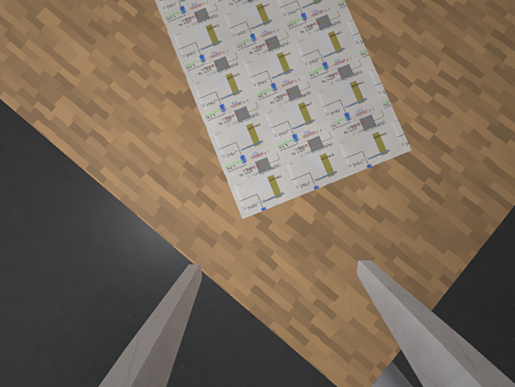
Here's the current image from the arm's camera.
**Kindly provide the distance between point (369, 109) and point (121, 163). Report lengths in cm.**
29.8 centimeters.

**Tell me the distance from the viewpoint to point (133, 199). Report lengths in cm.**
25.0 centimeters.

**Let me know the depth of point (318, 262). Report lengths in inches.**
9.5 inches.

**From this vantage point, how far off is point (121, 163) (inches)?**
9.9 inches.

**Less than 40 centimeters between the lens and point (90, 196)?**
No.

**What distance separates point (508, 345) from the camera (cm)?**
93.7 centimeters.

